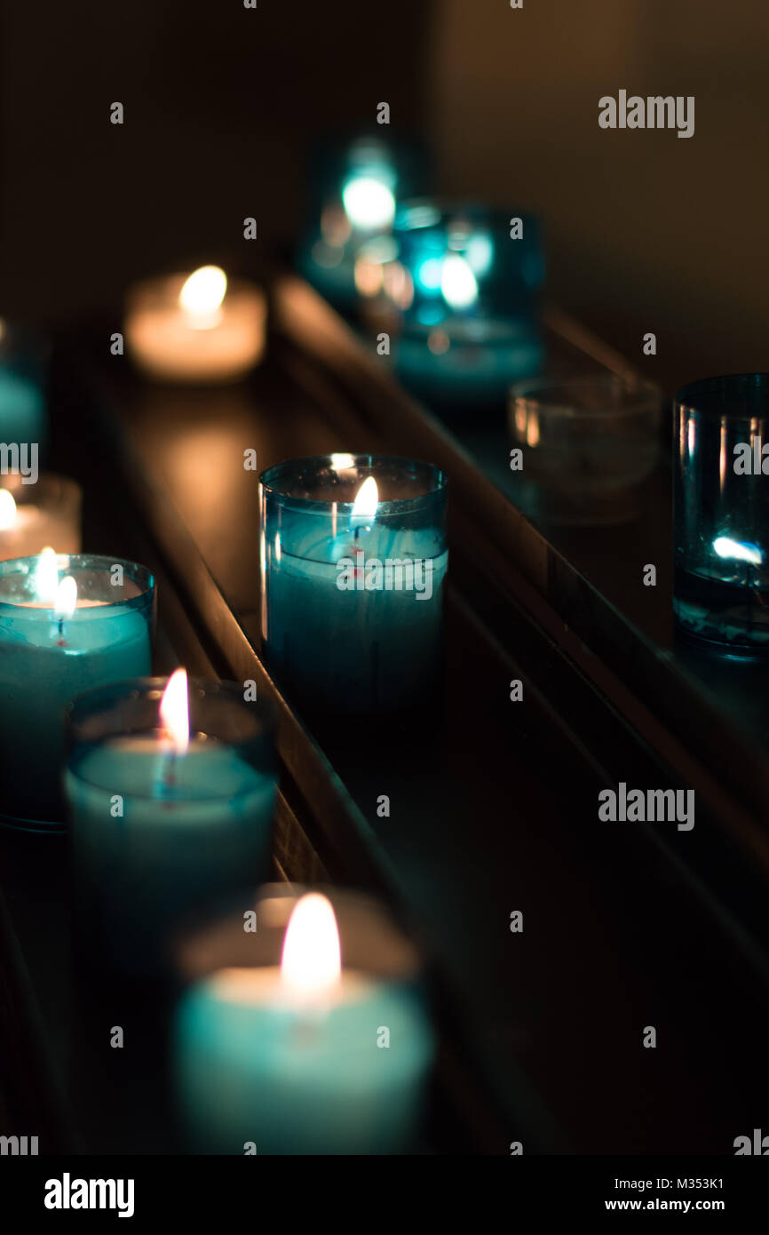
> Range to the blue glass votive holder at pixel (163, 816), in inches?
Around 20.1 inches.
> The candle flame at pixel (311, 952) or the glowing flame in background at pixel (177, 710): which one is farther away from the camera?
The glowing flame in background.
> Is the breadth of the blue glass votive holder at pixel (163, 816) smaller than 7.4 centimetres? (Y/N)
Y.
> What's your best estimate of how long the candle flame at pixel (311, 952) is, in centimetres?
Around 2.3 centimetres.
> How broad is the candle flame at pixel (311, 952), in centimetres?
Around 1.2 centimetres.
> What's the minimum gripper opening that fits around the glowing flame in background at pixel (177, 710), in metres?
Around 0.007 metres.
